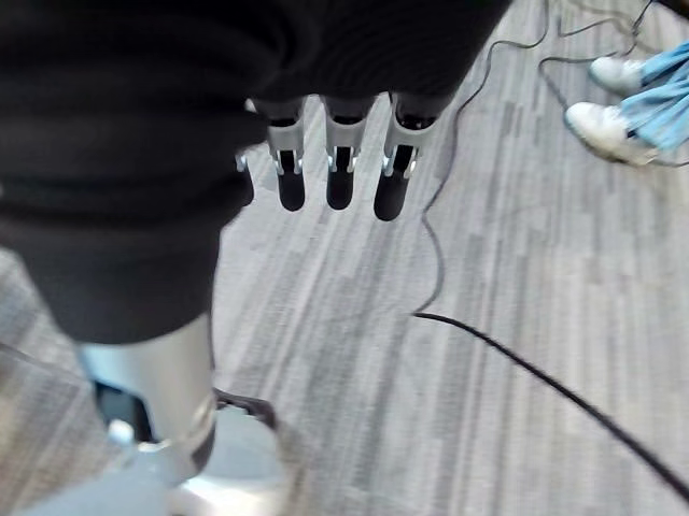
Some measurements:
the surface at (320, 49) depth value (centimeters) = 6.0
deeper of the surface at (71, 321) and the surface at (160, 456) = surface at (160, 456)
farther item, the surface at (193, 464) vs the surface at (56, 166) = surface at (193, 464)
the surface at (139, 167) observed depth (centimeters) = 4.9
